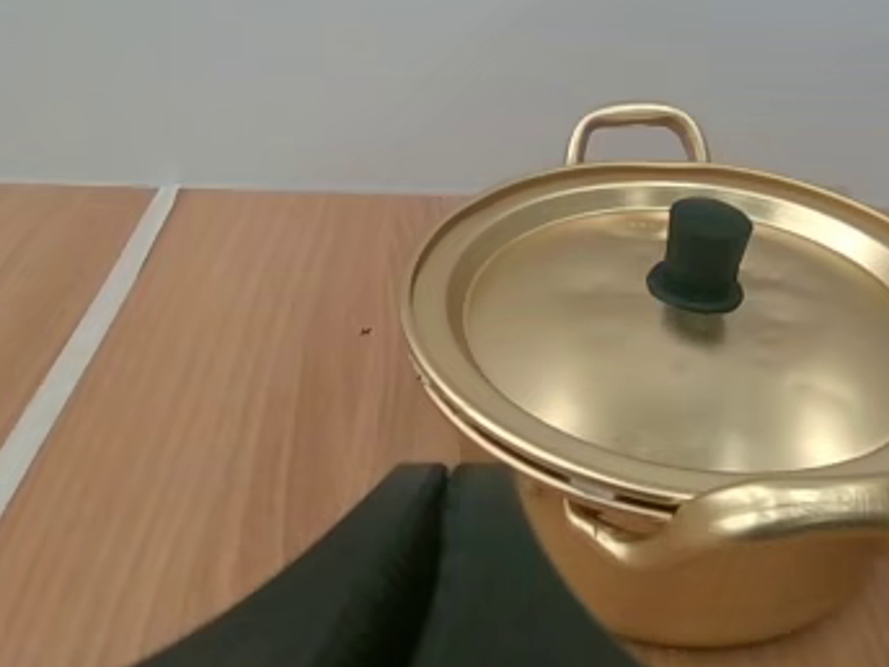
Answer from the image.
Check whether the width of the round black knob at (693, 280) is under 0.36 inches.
no
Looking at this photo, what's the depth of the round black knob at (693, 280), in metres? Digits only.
0.275
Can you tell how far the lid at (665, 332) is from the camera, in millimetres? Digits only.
268
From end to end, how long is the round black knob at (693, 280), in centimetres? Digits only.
3.1
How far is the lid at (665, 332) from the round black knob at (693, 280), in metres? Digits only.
0.017
